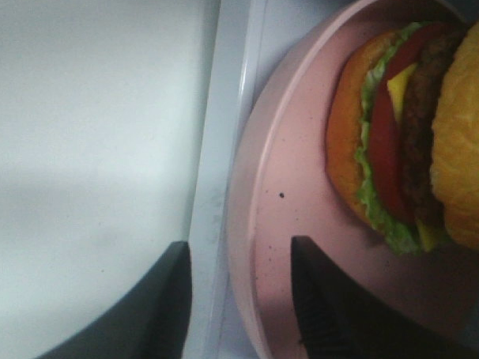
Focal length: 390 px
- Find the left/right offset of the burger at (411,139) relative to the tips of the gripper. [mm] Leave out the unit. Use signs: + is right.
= 73
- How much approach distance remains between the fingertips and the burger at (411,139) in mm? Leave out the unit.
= 55
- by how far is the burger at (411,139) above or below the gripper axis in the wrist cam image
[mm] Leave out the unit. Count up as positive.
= 23
